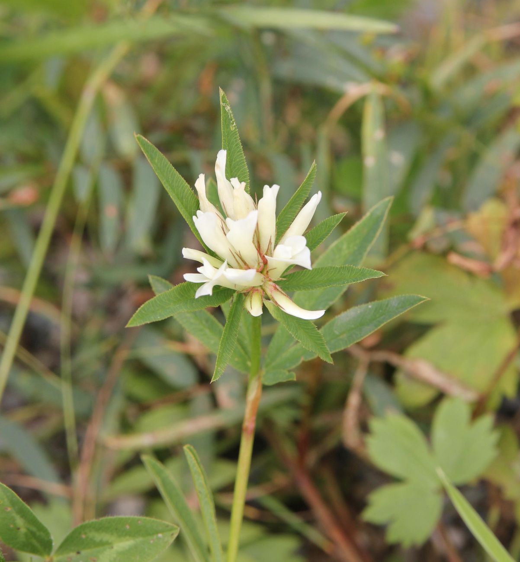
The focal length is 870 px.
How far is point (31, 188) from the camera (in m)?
0.37
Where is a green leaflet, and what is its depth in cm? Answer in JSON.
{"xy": [333, 256], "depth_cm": 21.6}
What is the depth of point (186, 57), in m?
0.39
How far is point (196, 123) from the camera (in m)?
0.40
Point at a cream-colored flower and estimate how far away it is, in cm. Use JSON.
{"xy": [248, 244], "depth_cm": 17.5}
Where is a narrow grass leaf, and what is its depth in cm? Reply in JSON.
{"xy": [302, 20], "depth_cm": 32.5}
